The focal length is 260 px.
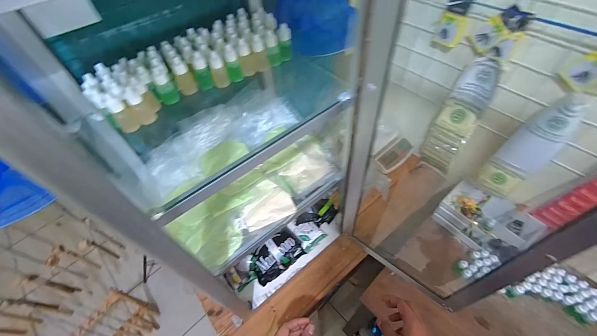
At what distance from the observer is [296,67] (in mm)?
565

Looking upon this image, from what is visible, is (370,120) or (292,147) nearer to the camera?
(370,120)

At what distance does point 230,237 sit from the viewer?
48.2cm

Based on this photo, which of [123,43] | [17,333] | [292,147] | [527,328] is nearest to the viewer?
[123,43]

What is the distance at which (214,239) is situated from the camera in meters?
0.486

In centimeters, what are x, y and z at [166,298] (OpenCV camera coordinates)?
(-69.5, 68.7, 139.1)

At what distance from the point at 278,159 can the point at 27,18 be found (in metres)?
0.406

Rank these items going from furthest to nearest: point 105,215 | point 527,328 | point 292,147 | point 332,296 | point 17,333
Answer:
point 332,296 → point 17,333 → point 527,328 → point 292,147 → point 105,215

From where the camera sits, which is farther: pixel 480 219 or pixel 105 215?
pixel 480 219

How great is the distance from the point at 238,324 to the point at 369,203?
47.5cm

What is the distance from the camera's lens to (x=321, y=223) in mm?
710

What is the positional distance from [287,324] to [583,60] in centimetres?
73.0

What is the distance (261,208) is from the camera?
0.511 metres

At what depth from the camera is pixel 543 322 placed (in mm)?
671

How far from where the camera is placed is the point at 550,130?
56.5 cm

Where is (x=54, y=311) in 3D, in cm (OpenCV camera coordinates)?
(-95.0, 55.8, 102.8)

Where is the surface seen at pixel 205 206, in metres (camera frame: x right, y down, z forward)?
(-0.173, 0.073, 0.492)

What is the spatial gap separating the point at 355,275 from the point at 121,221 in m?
1.369

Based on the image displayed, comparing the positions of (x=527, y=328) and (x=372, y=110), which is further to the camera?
(x=527, y=328)

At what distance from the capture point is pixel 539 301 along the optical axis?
2.266 ft

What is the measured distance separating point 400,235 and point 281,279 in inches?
15.96

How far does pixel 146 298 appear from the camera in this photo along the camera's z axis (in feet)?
4.701

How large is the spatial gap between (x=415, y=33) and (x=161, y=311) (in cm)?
165.5
